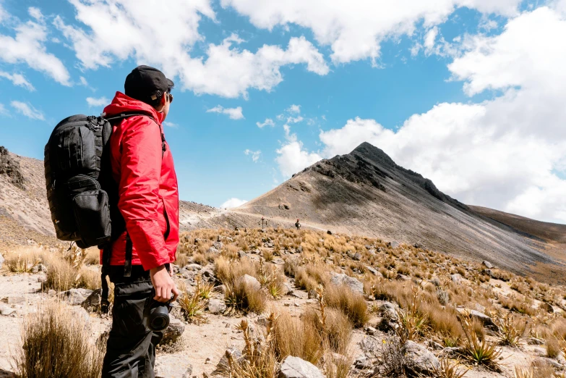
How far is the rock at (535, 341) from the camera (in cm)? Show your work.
Endpoints: (526, 341), (544, 342)
Actual size ~ 35.4 cm
Apparent size = sqrt((544 - 526)**2 + (342 - 341)**2) = 18 px
Focal length ~ 270 px
Distance = focal length * actual size / apparent size = 270 * 35.4 / 18 = 531.0 cm
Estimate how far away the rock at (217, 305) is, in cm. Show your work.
Endpoints: (207, 306), (226, 306)
Actual size ~ 37.2 cm
Apparent size = 226 - 207 = 19 px
Distance = focal length * actual size / apparent size = 270 * 37.2 / 19 = 528.6 cm
